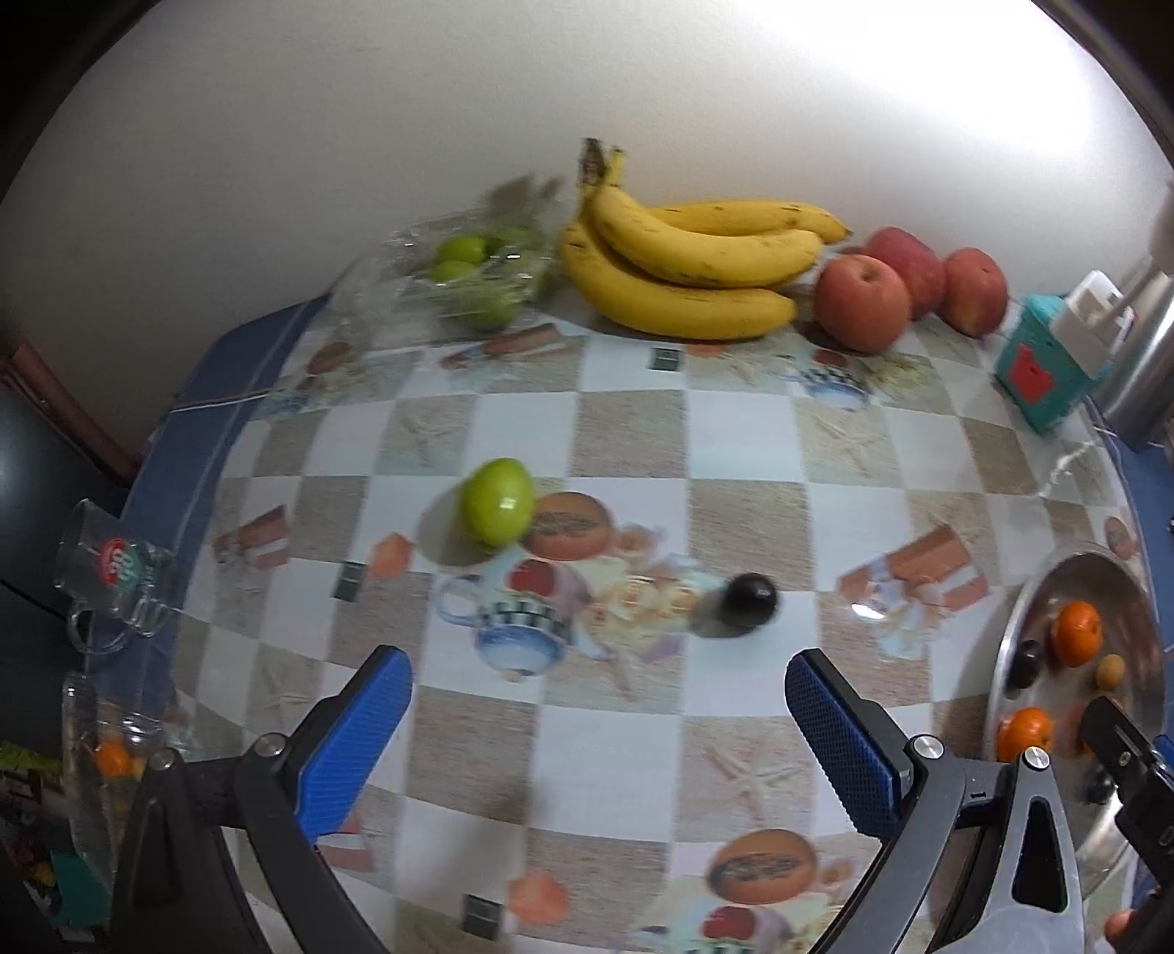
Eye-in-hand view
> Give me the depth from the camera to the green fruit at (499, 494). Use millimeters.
The green fruit at (499, 494) sits about 216 millimeters away.
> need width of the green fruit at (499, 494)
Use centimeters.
Maybe 3.7 centimeters.
